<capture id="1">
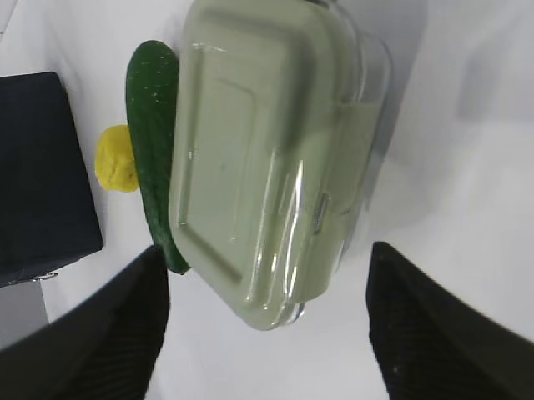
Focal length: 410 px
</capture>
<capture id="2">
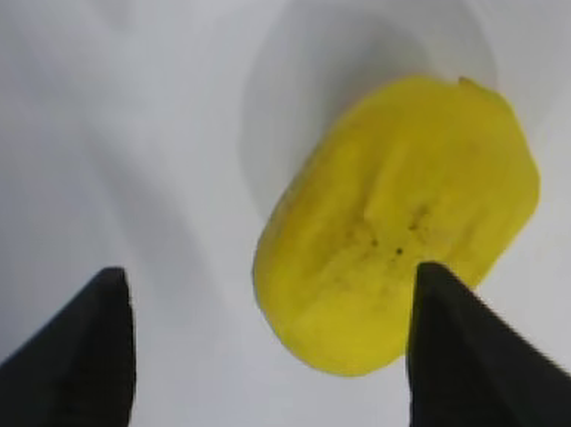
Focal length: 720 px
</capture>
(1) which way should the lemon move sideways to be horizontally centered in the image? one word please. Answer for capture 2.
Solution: left
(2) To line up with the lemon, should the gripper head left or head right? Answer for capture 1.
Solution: left
